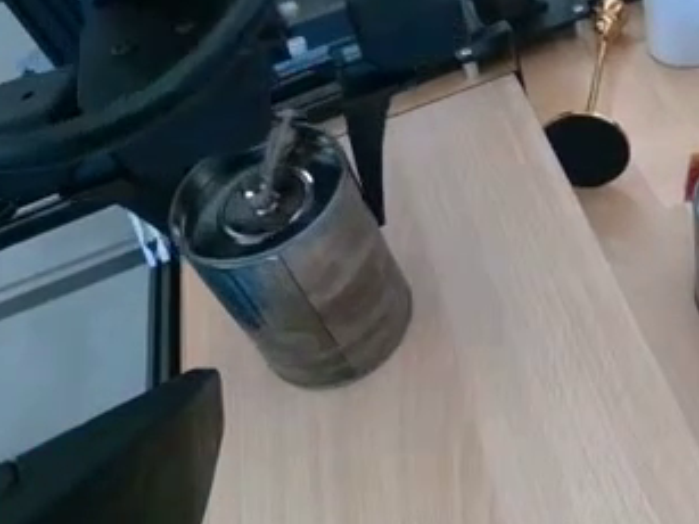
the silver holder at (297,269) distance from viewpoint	28 cm
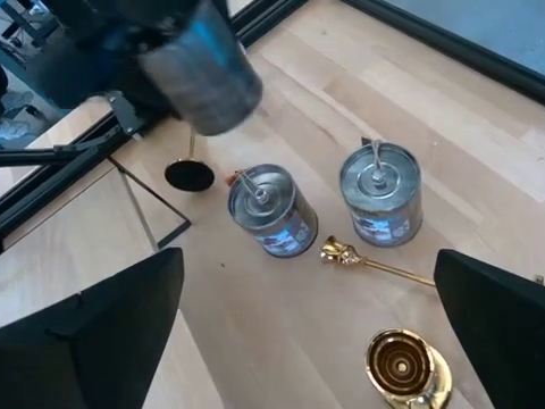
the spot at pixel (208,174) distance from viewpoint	50 cm
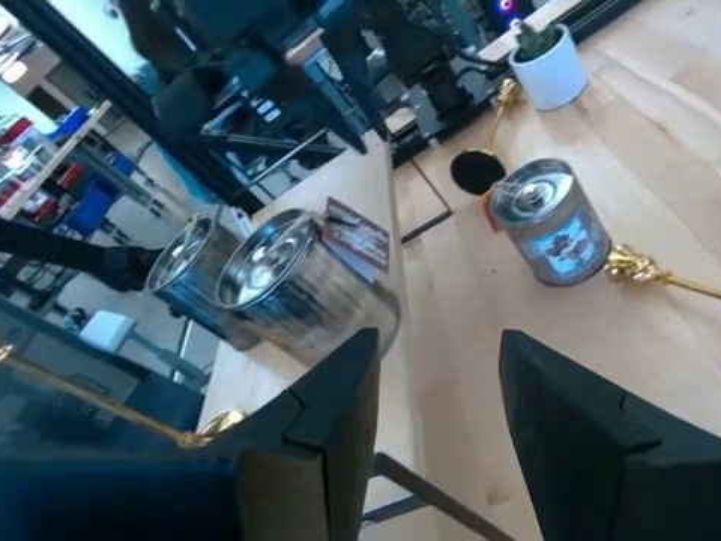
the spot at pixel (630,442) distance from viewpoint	6 cm
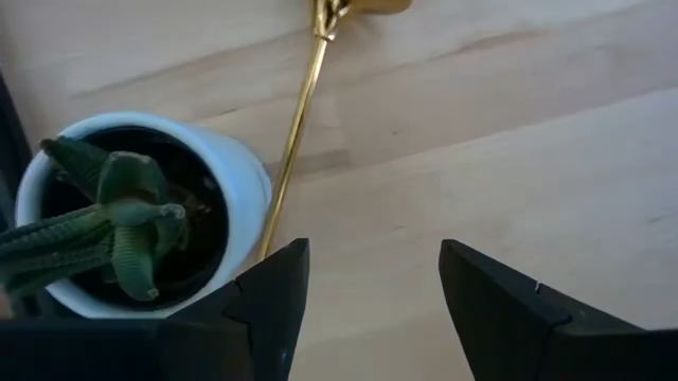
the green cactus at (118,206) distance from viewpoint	10 cm
